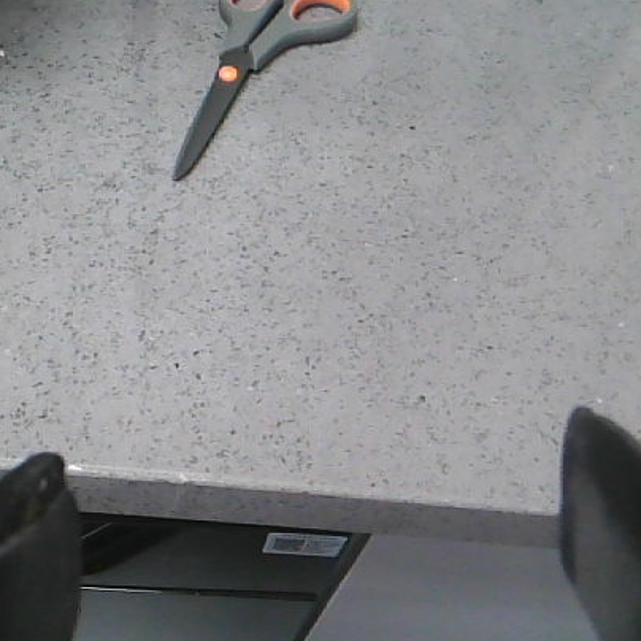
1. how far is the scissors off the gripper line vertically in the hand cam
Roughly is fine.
5 centimetres up
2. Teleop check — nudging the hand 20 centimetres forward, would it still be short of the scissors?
yes
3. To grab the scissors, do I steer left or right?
left
